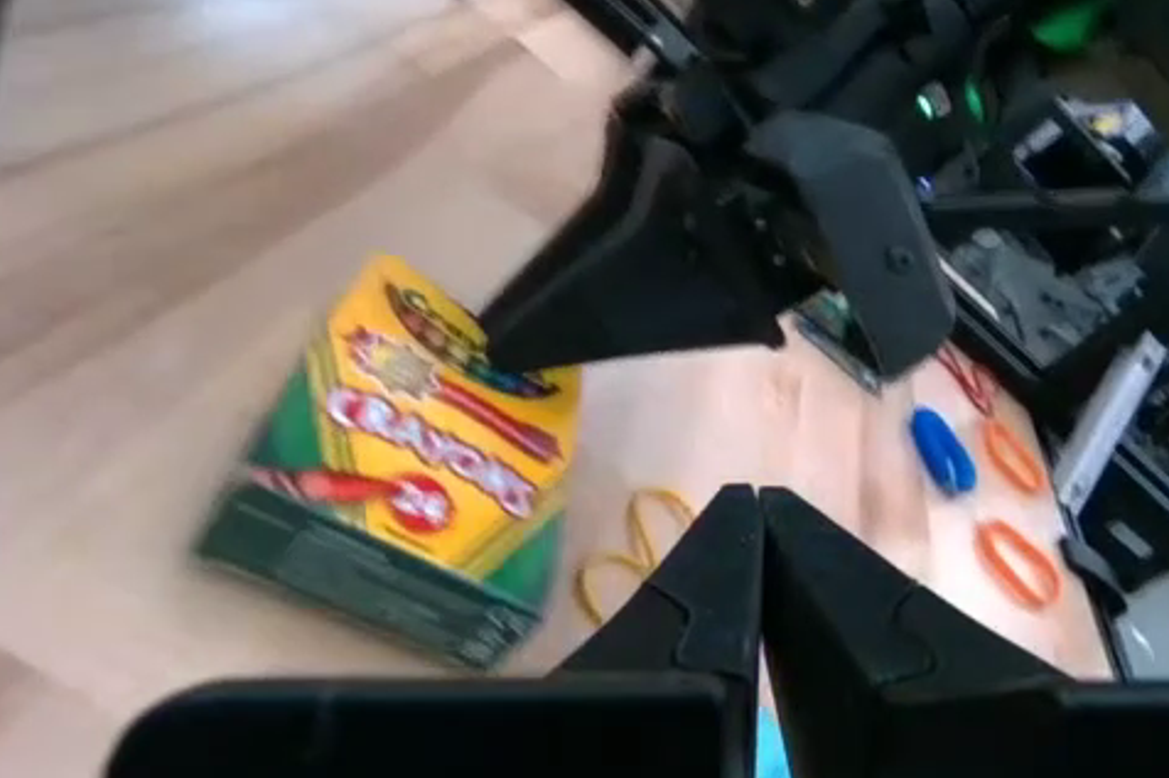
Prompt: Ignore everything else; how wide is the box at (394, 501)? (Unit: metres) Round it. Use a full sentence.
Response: The box at (394, 501) measures 0.07 m across.

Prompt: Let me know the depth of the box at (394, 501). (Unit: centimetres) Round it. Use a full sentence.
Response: The box at (394, 501) has a depth from the camera of 18 cm.

